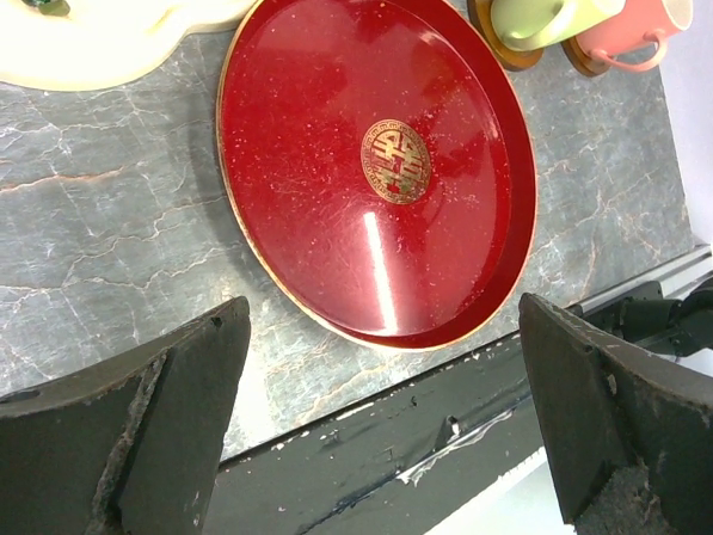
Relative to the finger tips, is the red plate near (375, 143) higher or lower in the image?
The red plate near (375, 143) is higher in the image.
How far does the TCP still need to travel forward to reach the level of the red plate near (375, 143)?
About 22.4cm along the axis.
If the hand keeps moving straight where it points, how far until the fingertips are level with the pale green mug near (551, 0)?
It's 34.4cm.
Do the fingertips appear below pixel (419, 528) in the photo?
No.
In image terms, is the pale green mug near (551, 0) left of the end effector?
no
